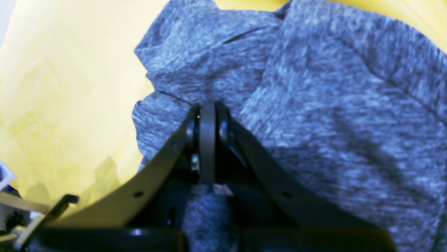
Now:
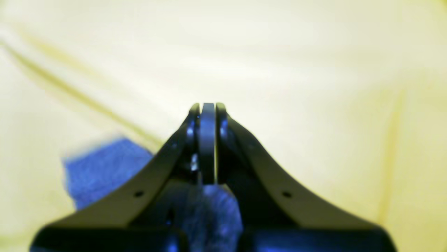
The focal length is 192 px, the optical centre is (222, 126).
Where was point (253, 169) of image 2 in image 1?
on the gripper
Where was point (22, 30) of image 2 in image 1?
out of view
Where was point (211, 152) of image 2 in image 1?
moved
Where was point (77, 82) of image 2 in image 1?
out of view
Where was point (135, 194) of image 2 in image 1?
on the gripper
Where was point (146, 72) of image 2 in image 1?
out of view
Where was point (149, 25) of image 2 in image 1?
out of view
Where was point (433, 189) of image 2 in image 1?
out of view
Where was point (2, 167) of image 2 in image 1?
[56, 32]
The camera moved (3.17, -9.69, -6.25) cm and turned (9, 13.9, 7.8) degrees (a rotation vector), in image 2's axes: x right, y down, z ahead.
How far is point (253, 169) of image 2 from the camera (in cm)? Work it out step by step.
In image 1: it moves with the camera, so can't triangulate
Depth by eye ≈ 7.1 cm
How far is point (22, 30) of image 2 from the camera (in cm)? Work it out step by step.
In image 1: out of view, so can't triangulate
Depth by eye ≈ 23.4 cm
